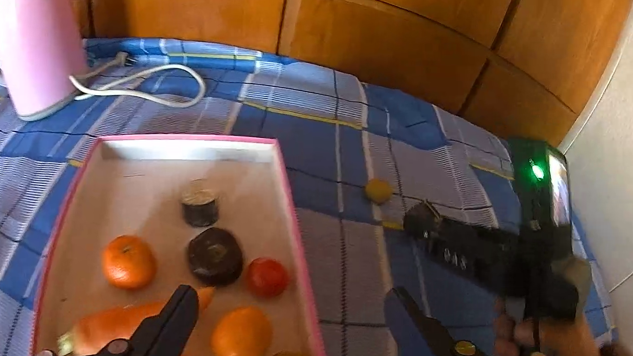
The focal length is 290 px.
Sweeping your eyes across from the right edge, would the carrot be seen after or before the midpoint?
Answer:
after
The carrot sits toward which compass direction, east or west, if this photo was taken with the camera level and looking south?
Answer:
east
